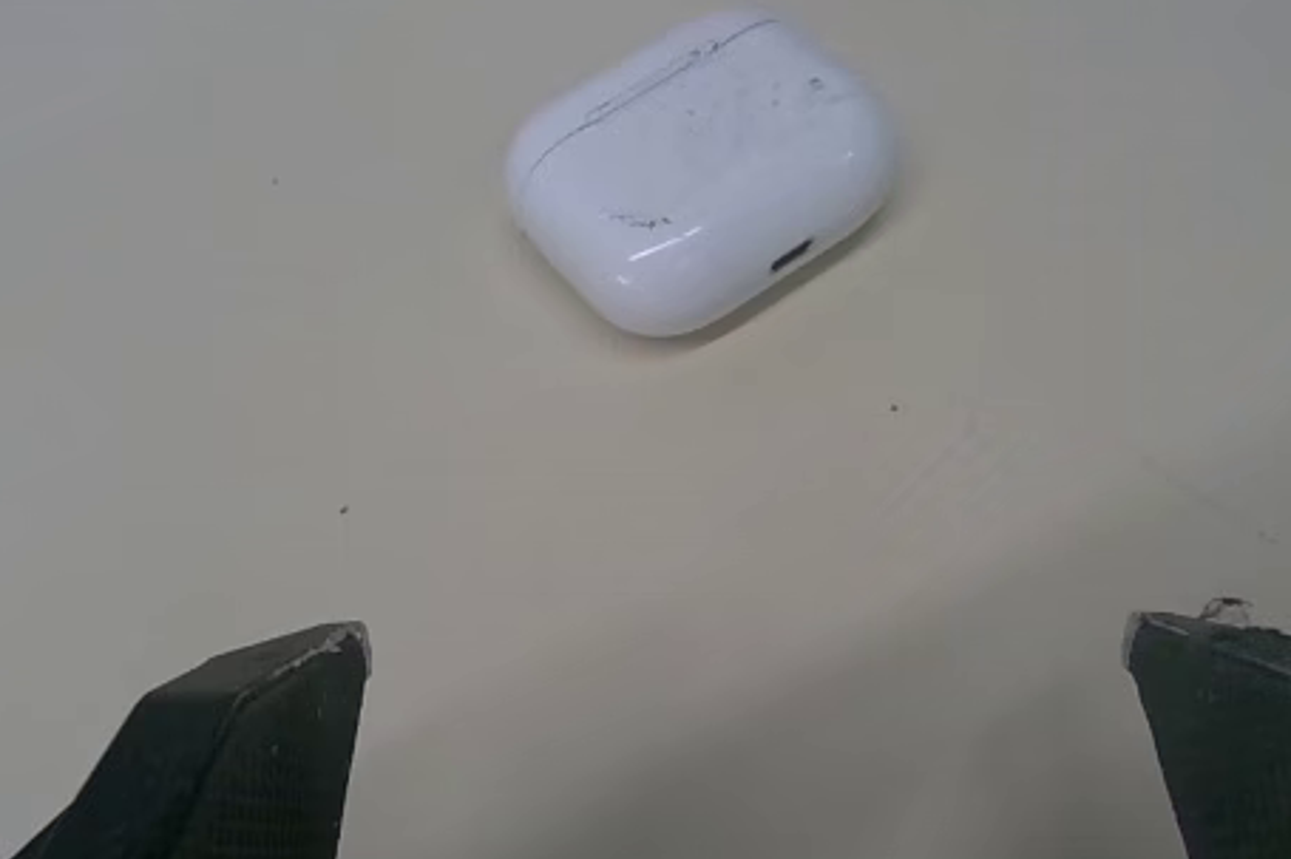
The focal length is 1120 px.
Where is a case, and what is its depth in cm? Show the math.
Pixel: (707, 163)
Endpoints: (553, 266), (850, 71)
Size in the image = √((850 − 553)² + (266 − 71)²) = 355 px
True size ≈ 5.0 cm
Depth = focal length × true size ÷ size in the image = 1120 × 5.0 ÷ 355 = 15.8 cm
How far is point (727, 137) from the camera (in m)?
0.148
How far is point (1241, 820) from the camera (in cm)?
8.1
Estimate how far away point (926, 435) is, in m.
0.145
